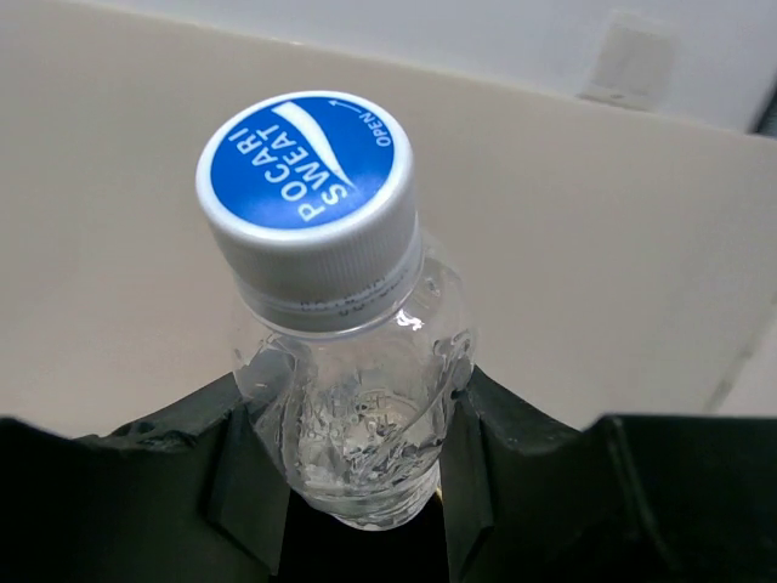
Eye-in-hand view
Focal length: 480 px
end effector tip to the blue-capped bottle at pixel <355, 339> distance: 6.0 centimeters.
